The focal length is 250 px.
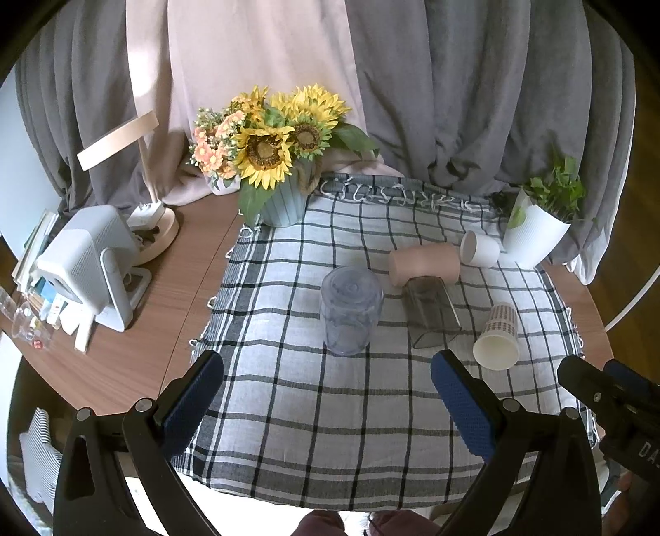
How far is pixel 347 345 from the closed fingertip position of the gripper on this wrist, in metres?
0.183

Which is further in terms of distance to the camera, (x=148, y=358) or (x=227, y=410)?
(x=148, y=358)

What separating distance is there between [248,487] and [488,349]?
1.191 ft

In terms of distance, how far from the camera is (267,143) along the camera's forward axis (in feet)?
0.982

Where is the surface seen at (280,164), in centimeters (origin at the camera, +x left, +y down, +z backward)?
(6.3, -15.8, -31.7)

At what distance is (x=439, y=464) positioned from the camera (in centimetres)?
22.9

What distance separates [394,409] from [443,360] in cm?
22.8

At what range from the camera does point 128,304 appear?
1.076 feet

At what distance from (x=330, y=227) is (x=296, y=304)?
19.2 cm

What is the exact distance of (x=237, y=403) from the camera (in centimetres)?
28.4

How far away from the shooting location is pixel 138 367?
303mm

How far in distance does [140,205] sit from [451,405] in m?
0.668

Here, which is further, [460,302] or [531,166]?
[531,166]

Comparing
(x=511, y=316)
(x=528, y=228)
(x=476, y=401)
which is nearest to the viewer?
(x=476, y=401)

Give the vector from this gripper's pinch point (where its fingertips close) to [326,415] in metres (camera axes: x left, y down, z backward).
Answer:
(0.001, 0.132, -0.149)

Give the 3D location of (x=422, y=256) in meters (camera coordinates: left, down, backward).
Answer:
(-0.146, -0.036, -0.368)

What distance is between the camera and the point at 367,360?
1.071 ft

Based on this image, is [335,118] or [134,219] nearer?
[335,118]

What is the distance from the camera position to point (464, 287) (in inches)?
16.05

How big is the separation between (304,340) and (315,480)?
0.625 ft

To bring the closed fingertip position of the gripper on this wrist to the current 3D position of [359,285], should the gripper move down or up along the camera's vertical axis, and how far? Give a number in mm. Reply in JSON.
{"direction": "up", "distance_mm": 29}

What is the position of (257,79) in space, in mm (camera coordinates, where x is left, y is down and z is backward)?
(135, -388, -364)

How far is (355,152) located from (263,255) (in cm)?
30.0

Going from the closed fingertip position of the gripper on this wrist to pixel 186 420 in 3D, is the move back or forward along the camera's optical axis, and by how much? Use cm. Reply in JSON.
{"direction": "back", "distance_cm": 6.2}

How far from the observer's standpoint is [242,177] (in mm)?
318

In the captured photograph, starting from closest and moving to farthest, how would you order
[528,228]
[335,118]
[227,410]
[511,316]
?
[227,410] < [511,316] < [335,118] < [528,228]

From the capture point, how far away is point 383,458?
24.2cm
